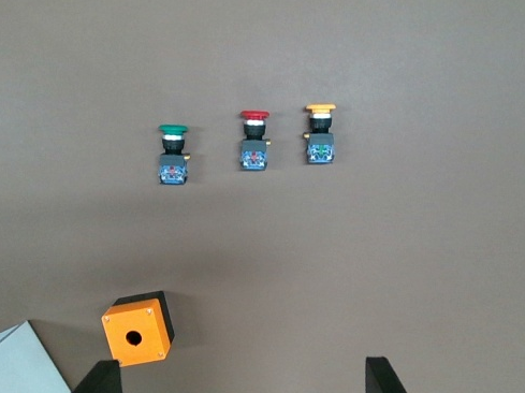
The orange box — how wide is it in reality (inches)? 3.5 inches
